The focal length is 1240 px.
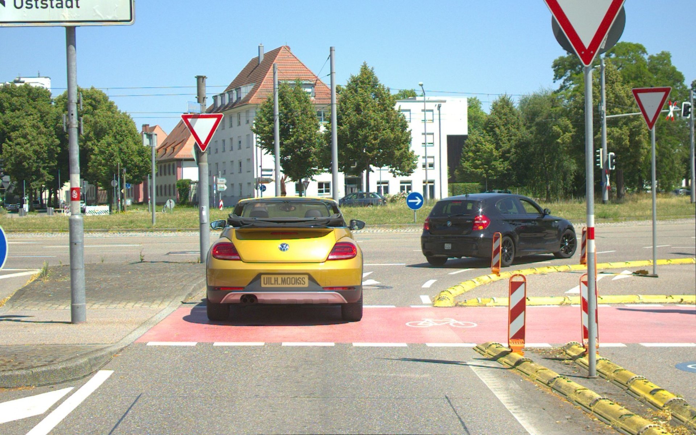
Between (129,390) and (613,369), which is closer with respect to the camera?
(129,390)

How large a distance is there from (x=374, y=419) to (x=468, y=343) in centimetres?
446

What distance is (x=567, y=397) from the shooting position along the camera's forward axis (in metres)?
9.37

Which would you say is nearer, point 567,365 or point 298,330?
point 567,365

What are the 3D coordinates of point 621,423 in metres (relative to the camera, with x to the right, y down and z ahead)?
(1.79, 1.36, 8.08)

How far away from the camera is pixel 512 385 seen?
9.85m

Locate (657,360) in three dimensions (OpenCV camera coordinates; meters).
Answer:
(2.86, 1.35, 11.40)

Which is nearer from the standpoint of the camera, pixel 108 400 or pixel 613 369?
pixel 108 400

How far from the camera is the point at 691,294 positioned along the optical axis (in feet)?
59.6

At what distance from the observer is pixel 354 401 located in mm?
9083

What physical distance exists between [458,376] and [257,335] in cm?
334

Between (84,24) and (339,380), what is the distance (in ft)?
19.5

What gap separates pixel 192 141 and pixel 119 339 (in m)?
11.8

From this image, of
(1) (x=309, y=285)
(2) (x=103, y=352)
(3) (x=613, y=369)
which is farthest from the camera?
(1) (x=309, y=285)

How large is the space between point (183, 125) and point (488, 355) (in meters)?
13.9

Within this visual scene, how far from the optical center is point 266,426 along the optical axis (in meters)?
8.07

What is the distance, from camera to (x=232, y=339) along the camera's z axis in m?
12.7

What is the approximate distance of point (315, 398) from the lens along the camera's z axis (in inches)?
360

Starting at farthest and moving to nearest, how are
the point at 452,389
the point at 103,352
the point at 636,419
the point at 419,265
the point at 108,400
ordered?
1. the point at 419,265
2. the point at 103,352
3. the point at 452,389
4. the point at 108,400
5. the point at 636,419

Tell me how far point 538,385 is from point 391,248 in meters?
20.8

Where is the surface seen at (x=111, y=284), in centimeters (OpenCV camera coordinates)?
(-358, 108, 1897)

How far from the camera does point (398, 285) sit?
1974 centimetres

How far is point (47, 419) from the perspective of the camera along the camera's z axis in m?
8.25
